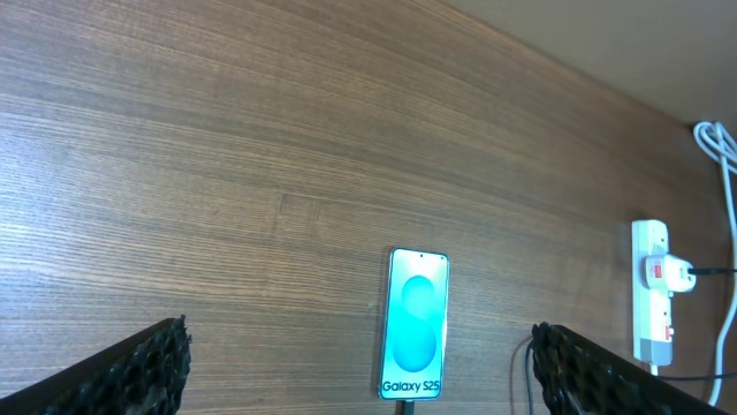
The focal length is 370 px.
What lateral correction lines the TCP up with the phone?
4.8 cm right

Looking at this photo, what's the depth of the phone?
37.6 cm

